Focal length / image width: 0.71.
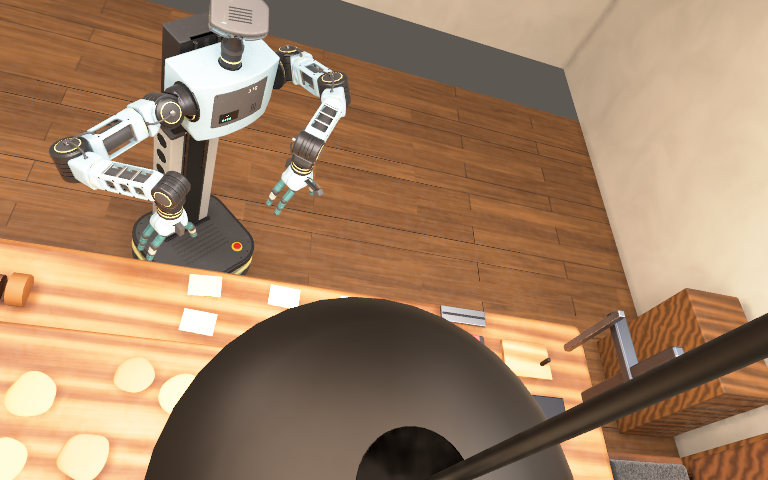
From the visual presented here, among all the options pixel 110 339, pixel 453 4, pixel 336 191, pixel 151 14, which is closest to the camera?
pixel 110 339

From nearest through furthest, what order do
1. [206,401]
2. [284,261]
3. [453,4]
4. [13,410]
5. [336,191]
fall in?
[206,401] → [13,410] → [284,261] → [336,191] → [453,4]

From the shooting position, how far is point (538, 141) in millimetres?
4118

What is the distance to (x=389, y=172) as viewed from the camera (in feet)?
11.233

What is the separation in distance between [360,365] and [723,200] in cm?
312.9

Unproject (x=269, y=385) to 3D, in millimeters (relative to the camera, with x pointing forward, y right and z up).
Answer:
(533, -110, -140)

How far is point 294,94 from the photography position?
350.7 centimetres

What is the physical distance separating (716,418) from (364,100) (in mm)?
2723

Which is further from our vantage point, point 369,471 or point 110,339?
point 110,339

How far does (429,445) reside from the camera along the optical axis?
2.364 feet

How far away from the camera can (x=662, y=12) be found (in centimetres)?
375.3

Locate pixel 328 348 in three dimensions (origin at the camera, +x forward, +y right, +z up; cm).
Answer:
(57.3, -5.8, -11.3)

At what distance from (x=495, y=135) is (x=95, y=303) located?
307.2 cm

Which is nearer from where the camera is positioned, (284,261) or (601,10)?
(284,261)

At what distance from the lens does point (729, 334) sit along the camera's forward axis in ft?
0.756

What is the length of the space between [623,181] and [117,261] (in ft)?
10.915

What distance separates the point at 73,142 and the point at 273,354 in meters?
1.082

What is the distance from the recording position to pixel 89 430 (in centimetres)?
134.1

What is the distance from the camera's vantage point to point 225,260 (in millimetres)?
2448

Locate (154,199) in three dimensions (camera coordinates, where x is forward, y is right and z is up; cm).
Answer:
(127.6, -53.0, 9.4)

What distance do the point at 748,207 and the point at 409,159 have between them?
1894 mm

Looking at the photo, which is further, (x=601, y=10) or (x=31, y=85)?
(x=601, y=10)

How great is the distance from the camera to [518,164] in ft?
12.774
